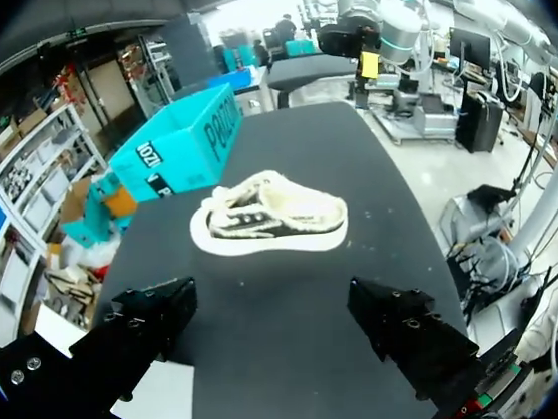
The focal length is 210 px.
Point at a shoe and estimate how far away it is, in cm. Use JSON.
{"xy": [268, 212], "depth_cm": 26.9}
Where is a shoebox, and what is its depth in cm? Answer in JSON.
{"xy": [179, 151], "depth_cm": 42.2}
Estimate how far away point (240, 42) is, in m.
1.47
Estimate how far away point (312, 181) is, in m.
0.43
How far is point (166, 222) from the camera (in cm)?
44.9
